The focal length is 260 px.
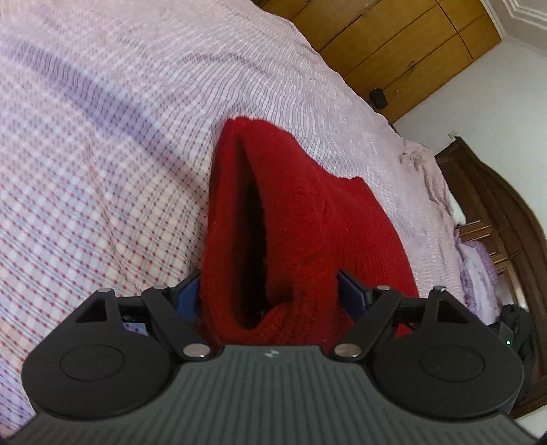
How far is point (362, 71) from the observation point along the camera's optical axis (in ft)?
7.340

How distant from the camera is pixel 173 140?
0.183 meters

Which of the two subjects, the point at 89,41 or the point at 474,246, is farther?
the point at 474,246

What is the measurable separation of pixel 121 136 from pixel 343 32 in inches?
104.34

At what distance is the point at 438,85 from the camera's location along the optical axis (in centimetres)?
215.9

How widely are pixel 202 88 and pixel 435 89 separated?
118.02 inches

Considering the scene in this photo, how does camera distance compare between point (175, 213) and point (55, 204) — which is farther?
point (175, 213)

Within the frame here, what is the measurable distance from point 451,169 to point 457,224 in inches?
26.73

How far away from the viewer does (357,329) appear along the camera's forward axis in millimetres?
71

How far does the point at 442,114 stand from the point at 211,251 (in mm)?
2777

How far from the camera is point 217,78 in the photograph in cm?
28.3

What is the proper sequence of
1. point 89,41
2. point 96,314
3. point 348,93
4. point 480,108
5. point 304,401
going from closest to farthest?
point 304,401
point 96,314
point 89,41
point 348,93
point 480,108

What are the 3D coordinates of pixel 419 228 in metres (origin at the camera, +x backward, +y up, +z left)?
(-0.608, -0.033, -0.392)

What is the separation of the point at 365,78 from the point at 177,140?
271.2cm

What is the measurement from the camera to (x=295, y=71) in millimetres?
577

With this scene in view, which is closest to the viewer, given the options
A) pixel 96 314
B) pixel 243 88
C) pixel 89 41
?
pixel 96 314

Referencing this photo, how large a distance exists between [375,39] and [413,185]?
2.037m

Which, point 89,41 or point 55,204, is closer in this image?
point 55,204

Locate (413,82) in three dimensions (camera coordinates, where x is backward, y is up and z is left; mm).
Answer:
(-2216, 1443, -1516)

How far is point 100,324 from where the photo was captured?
0.061m

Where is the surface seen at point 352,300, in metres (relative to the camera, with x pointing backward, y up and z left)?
(-0.116, -0.041, -0.039)

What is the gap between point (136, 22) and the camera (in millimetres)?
232

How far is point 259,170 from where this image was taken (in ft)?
0.547
